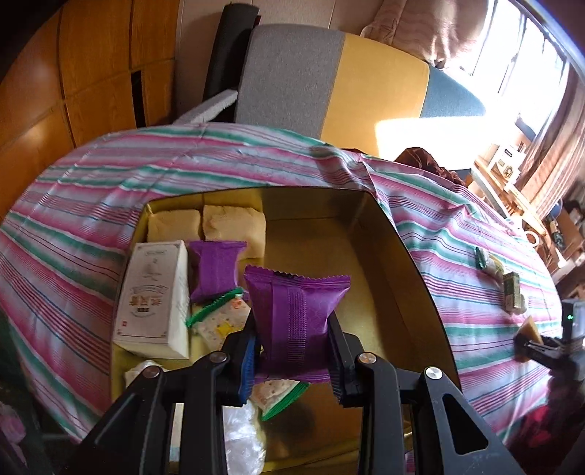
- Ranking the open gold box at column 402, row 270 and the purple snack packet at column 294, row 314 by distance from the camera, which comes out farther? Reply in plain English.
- Measured from the camera, the farther of the open gold box at column 402, row 270 and the purple snack packet at column 294, row 314 is the open gold box.
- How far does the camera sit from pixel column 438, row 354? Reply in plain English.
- The depth of pixel column 438, row 354 is 0.167 m.
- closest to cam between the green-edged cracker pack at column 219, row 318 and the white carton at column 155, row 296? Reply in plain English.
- When the green-edged cracker pack at column 219, row 318 and the white carton at column 155, row 296 are compared by distance to the camera, the closer is the white carton.
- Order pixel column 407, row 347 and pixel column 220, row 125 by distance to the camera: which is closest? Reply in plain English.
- Of pixel column 407, row 347 and pixel column 220, row 125, the lower depth value goes to pixel column 407, row 347.
